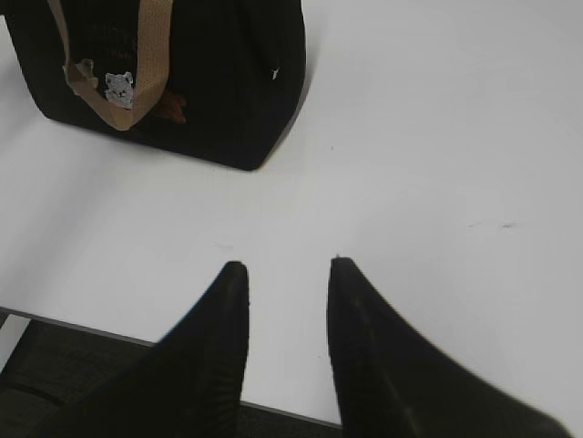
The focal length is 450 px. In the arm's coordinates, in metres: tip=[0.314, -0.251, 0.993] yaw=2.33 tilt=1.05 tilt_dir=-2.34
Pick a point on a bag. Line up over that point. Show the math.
Bag: pixel (229, 82)
Where the gripper would land: (308, 433)
Error right in the picture: about -0.051 m
Error up in the picture: about 0.233 m
Picture right, in the arm's axes = (cos(yaw), sin(yaw)) = (cos(2.33), sin(2.33)) = (-0.688, 0.725)
Picture up, in the arm's axes = (-sin(yaw), cos(yaw)) = (-0.725, -0.688)
Move = error right * picture right + error up * picture up = -0.051 * (-0.688, 0.725) + 0.233 * (-0.725, -0.688) = (-0.134, -0.197) m
Target = tip + move = (0.314, -0.251) + (-0.134, -0.197) = (0.180, -0.448) m
Length of the move = sqrt((-0.134)^2 + (-0.197)^2) = 0.238 m
Lined up before the move (within 0.02 m)? 0.238 >= 0.02, so no
